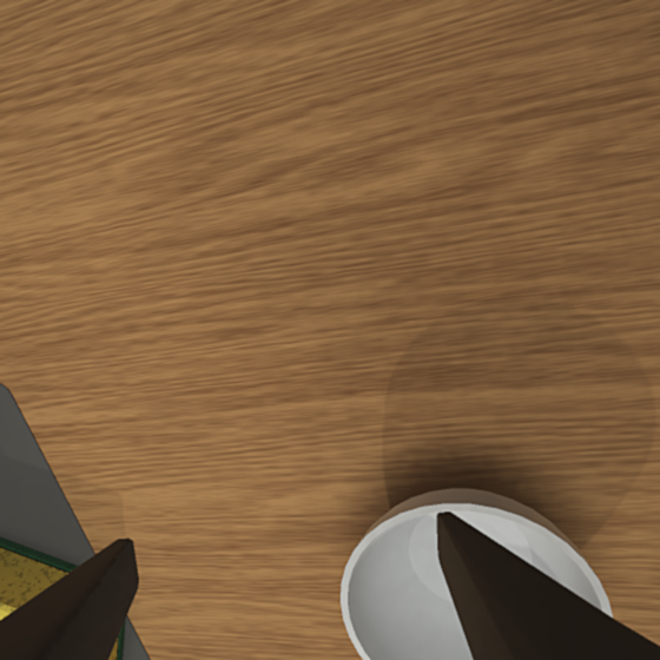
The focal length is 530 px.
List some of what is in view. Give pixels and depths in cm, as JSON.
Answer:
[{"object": "bowl", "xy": [411, 583], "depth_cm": 25.2}]

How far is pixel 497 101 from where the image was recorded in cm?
19.7

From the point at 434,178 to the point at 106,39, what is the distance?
0.503 feet

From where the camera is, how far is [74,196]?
0.824ft

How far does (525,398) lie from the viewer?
0.732 feet

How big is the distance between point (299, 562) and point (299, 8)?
10.07 inches

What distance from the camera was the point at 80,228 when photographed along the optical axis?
0.836 feet

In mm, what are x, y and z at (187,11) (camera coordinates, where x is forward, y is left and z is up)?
(216, 58, 130)

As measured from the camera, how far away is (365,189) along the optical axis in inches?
8.54

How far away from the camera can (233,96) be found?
0.220 m

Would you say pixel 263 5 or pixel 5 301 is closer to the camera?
pixel 263 5

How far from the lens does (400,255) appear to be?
0.220m

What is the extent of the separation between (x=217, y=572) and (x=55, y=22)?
280mm

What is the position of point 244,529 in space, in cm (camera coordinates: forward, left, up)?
(27.8, 4.5, -10.5)

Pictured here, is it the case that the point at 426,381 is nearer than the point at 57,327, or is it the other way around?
the point at 426,381

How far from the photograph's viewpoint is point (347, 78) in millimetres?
207

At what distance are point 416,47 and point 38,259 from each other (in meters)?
0.204

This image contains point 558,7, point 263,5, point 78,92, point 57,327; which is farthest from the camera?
point 57,327
